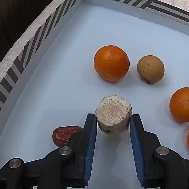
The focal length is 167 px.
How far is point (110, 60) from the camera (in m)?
0.142
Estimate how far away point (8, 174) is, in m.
0.056
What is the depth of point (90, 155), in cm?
8.5
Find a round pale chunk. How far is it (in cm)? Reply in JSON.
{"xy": [114, 114], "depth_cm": 11.4}
